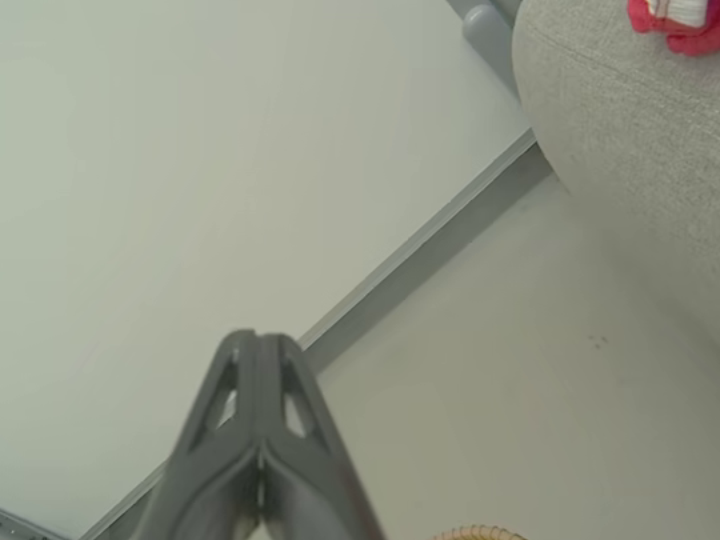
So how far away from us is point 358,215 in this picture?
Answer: 79.6 cm
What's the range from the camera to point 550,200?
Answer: 82.1 cm
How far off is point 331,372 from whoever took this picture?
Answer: 91.6 cm
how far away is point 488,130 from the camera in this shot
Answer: 77.5 cm
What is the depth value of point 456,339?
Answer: 79.0 cm
